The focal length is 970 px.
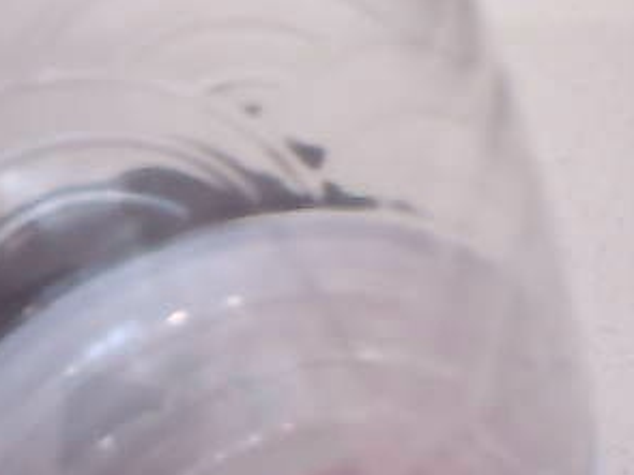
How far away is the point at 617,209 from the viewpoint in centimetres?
30.6

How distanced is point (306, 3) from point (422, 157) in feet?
0.46

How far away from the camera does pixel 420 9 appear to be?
1.442 ft

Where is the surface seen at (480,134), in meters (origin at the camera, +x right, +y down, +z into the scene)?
(0.059, -0.038, 0.354)

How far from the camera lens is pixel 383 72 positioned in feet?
1.32

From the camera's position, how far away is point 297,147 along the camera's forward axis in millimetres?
367

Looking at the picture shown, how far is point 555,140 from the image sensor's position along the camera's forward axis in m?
0.34

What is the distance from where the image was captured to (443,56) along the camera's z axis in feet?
1.32

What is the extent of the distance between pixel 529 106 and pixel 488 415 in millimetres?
152

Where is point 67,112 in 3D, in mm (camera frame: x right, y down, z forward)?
(-103, -52, 418)

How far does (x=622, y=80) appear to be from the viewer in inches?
14.46

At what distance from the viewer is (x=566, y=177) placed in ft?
1.06

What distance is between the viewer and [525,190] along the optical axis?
322 millimetres

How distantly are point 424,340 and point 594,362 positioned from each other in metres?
0.05

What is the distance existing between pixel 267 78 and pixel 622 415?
0.745 feet

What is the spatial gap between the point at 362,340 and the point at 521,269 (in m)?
0.06

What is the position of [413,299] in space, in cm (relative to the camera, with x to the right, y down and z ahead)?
(2.9, 1.8, 28.7)
